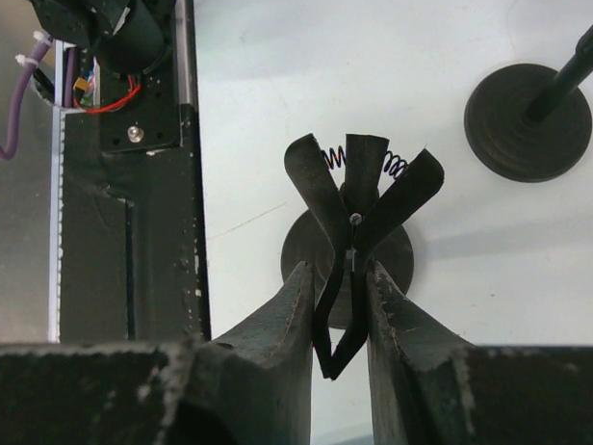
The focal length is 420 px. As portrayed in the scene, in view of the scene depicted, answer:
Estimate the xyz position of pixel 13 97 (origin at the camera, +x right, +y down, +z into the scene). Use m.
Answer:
(-0.258, -0.115, 0.409)

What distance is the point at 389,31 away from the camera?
389 millimetres

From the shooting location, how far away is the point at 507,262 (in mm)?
331

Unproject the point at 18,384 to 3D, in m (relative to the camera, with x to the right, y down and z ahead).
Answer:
(-0.022, 0.013, 0.035)

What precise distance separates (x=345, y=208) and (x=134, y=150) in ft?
1.018

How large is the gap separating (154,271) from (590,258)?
0.369m

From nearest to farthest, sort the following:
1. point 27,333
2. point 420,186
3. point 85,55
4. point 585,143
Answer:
point 420,186 < point 585,143 < point 27,333 < point 85,55

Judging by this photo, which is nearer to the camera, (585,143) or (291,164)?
(291,164)

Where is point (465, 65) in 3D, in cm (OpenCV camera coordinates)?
(15.8, -14.8, 37.2)

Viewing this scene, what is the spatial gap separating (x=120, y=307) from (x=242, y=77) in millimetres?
231

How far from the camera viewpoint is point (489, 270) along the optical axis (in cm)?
33.1

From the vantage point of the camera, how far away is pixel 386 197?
130 millimetres

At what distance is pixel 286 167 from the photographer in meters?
0.135

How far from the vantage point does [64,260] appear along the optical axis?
375mm

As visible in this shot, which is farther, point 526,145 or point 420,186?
point 526,145

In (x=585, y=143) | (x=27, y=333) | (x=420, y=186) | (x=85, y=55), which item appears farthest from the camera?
(x=85, y=55)

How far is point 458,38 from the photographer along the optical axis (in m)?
0.378

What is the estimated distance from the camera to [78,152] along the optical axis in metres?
0.397

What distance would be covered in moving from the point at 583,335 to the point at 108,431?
38.1cm

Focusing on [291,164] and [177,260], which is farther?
[177,260]

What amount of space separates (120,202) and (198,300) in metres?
0.112

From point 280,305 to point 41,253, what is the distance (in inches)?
14.01

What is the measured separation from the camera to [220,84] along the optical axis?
1.310ft
